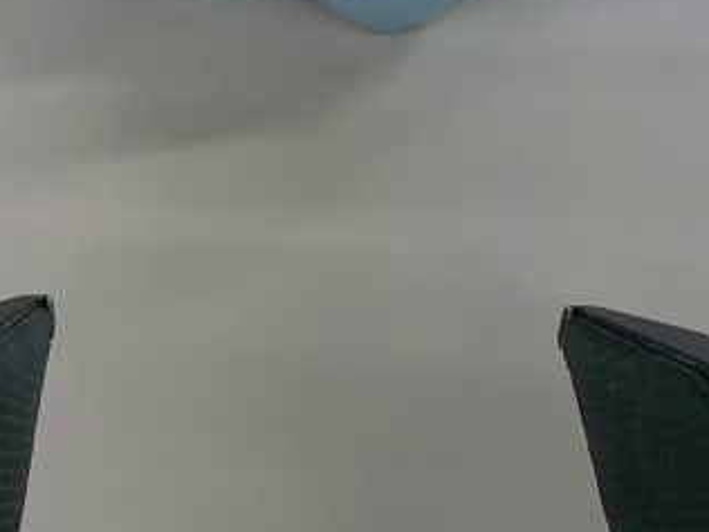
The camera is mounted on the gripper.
The straight-line distance between the surface at column 440, row 144 and the surface at column 57, row 61 is ten centimetres.
Measured in 3D, the distance from the surface at column 268, row 34 to the surface at column 315, row 144 is five centimetres.
Going straight from the surface at column 339, row 272 to the surface at column 173, row 12 covers eleven centimetres.
The camera depth at the surface at column 268, row 34 is twenty-two centimetres.
Of the surface at column 339, row 272 and the surface at column 57, row 61, the one sitting further away is the surface at column 57, row 61.
Measured from the camera, the closer of the surface at column 483, row 12 and the surface at column 315, row 144 is the surface at column 315, row 144.
